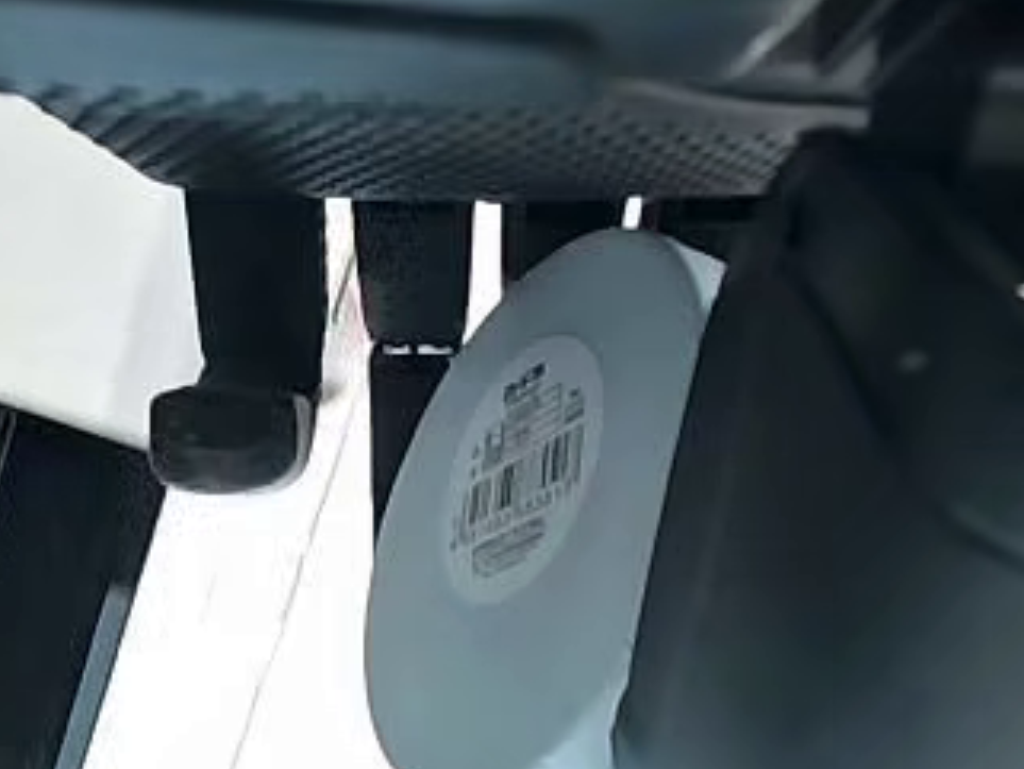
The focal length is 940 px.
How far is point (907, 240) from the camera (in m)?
0.047
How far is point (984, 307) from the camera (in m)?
0.043
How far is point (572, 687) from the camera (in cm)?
8.0
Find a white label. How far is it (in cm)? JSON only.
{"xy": [534, 432], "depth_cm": 9.7}
